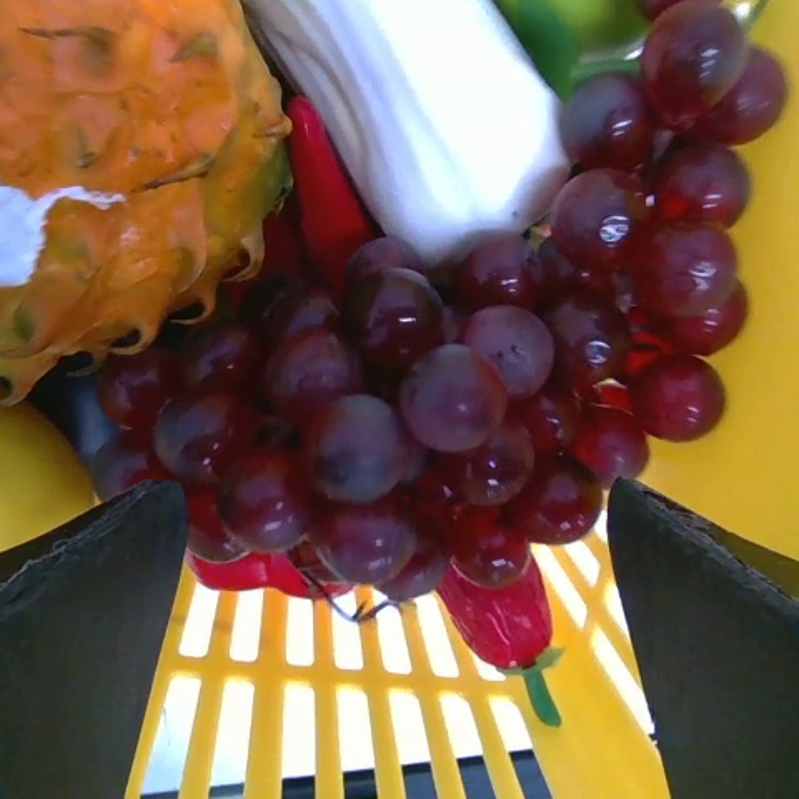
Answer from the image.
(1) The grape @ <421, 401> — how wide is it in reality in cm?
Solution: roughly 2.0 centimetres
